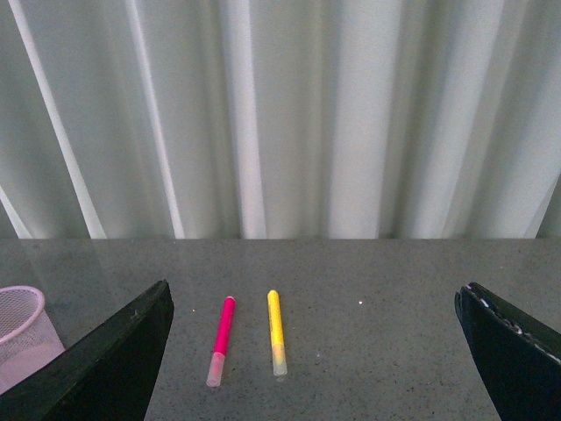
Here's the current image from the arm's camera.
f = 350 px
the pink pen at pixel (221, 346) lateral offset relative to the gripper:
Left 0.082 m.
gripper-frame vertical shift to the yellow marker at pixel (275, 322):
Down 0.281 m.
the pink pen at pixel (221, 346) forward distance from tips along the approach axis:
0.211 m.
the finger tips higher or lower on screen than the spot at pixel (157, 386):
Higher.
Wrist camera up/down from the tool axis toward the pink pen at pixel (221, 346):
Down.
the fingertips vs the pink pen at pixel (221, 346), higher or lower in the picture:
Higher.
